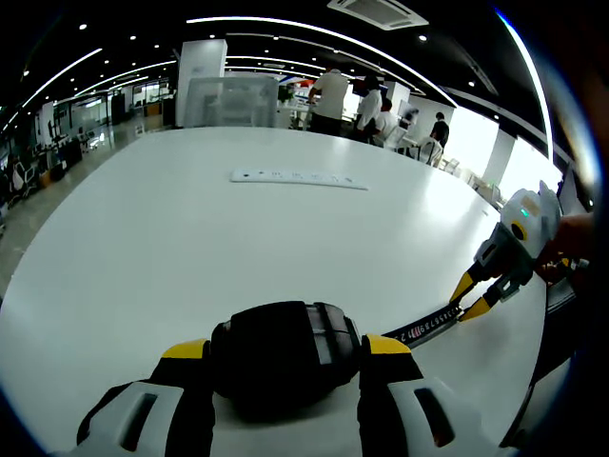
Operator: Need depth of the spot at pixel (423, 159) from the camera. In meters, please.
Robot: About 2.832m.
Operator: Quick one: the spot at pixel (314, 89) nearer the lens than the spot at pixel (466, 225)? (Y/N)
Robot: N.
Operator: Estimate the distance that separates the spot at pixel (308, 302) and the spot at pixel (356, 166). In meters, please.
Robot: About 0.496m.
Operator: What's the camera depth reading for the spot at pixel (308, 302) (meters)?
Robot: About 0.186m.
